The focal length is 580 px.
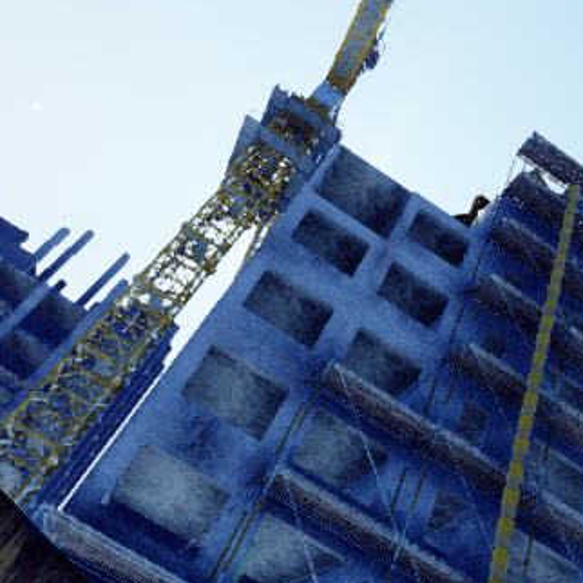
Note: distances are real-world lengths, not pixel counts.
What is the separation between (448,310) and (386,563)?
35.5 feet

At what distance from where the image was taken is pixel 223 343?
1886 cm

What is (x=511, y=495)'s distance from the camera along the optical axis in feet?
53.5

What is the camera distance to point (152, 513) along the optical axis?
71.4ft

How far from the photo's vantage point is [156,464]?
1827 cm

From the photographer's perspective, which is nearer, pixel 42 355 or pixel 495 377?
pixel 495 377

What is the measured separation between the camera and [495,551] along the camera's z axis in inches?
595

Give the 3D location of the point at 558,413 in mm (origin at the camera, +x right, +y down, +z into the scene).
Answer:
(10091, 4633, 20727)

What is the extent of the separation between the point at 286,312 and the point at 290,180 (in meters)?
21.5

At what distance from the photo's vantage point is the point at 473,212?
1172 inches

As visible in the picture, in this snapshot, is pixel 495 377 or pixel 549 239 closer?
pixel 495 377

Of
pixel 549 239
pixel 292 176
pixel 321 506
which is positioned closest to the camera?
pixel 321 506

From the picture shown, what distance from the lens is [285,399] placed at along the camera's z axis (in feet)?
61.0

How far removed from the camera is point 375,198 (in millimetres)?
27951

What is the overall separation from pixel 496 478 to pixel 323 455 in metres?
6.56

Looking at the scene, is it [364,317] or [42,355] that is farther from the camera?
[42,355]

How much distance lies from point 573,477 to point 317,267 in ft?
44.7

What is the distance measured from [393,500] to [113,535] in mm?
8273

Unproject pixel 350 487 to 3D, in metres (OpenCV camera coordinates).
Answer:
(2.39, 7.88, 22.20)

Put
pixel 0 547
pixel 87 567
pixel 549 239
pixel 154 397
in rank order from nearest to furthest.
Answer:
pixel 0 547, pixel 87 567, pixel 154 397, pixel 549 239

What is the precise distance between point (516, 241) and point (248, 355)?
1447 centimetres

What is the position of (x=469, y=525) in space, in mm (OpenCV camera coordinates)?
(5939, 7795, 18040)

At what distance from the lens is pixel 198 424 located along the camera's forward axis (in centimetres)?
1694
